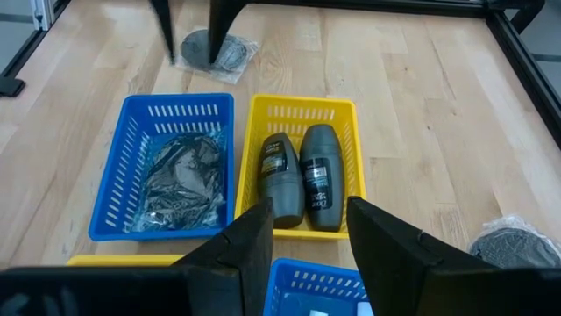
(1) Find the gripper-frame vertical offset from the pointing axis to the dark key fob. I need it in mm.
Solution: up 20 mm
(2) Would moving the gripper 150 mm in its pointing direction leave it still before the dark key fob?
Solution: yes
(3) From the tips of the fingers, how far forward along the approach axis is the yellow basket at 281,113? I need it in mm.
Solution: approximately 222 mm
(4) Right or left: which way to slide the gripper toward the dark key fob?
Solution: left
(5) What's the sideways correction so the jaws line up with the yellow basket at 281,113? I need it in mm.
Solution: left 12 mm
